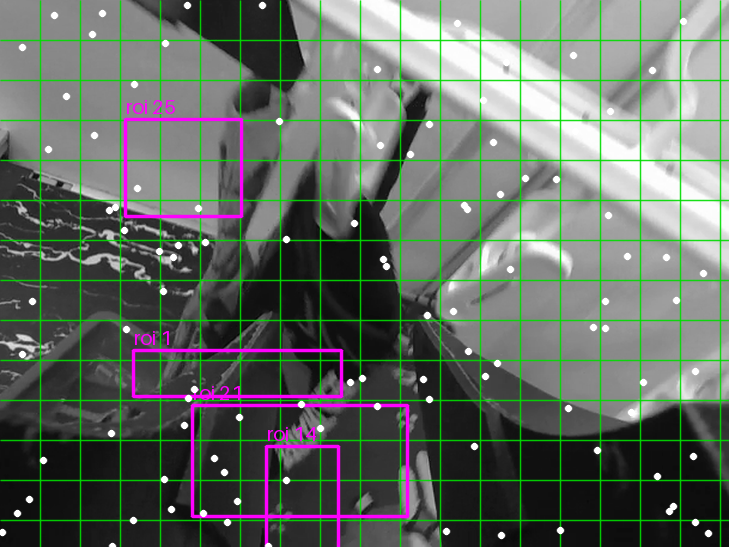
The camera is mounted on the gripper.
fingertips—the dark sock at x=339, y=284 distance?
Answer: 1.6 cm
